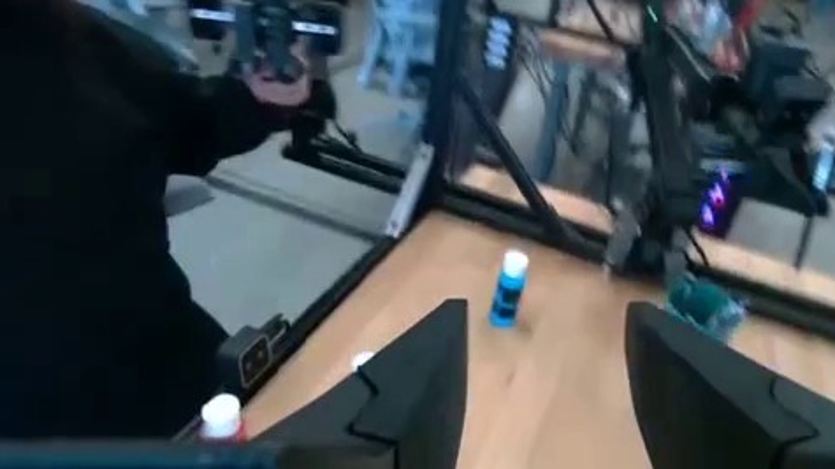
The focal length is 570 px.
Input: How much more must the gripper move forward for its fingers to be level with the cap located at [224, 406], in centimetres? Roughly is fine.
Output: 28
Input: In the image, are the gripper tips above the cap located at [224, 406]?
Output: yes
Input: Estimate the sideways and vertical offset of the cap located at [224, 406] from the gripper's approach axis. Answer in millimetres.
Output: left 230 / down 236
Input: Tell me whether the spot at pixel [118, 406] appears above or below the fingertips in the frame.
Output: below
